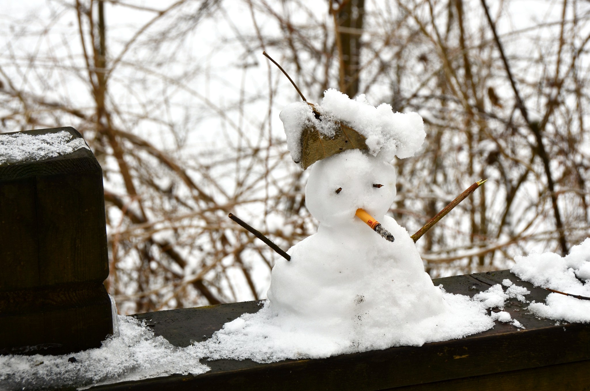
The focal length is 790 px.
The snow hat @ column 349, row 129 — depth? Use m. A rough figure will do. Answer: The z-distance from the camera to the snow hat @ column 349, row 129 is 0.57 m.
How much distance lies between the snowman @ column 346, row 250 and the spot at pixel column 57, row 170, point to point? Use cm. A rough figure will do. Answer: From the snowman @ column 346, row 250 to the spot at pixel column 57, row 170 it is 21 cm.
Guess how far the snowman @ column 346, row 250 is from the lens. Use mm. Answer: The z-distance from the camera to the snowman @ column 346, row 250 is 575 mm.
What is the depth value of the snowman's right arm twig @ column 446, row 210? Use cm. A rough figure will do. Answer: Along the camera's viewing axis, the snowman's right arm twig @ column 446, row 210 is 60 cm out.
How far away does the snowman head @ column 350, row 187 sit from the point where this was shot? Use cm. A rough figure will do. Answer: Along the camera's viewing axis, the snowman head @ column 350, row 187 is 57 cm out.
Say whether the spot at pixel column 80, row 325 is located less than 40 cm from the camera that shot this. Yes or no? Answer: No.
